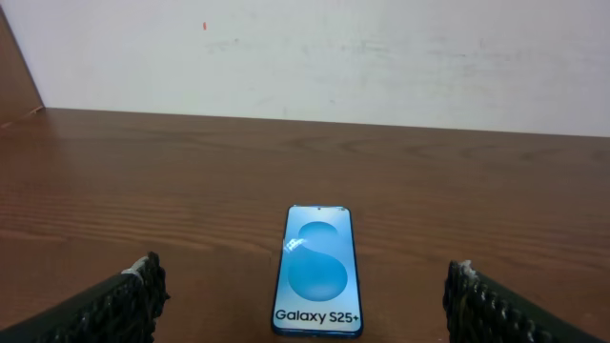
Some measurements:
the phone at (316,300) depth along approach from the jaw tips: 0.119 m
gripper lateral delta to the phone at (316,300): Right 0.009 m
